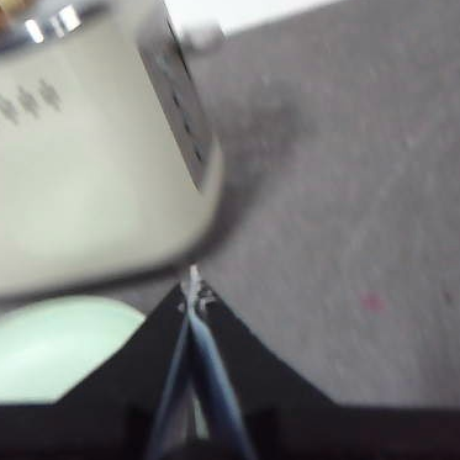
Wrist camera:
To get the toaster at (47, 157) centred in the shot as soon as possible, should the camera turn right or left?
Left.
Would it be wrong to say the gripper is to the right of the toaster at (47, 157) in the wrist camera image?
No.
